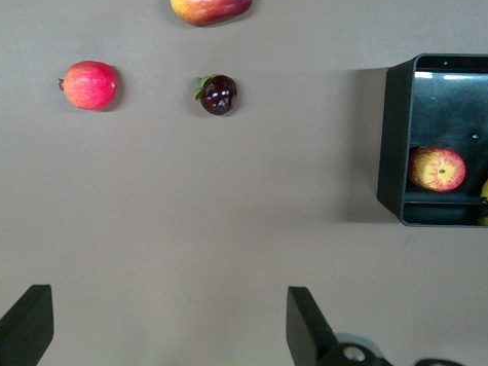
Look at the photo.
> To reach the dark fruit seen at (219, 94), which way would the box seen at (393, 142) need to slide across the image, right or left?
Left.
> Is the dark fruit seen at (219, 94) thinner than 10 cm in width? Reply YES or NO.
YES.
